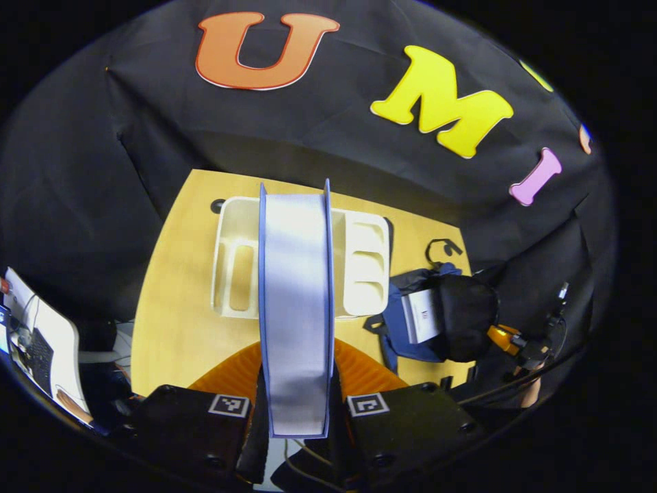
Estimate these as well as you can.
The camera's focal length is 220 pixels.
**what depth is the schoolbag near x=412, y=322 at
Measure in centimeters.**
I'd say 55.8 cm.

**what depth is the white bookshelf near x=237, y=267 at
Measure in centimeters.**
I'd say 48.8 cm.

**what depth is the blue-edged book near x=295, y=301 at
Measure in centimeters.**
I'd say 10.3 cm.

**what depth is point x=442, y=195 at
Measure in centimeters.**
I'd say 68.7 cm.

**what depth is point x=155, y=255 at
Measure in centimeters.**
I'd say 42.4 cm.

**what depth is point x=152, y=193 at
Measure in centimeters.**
I'd say 64.8 cm.

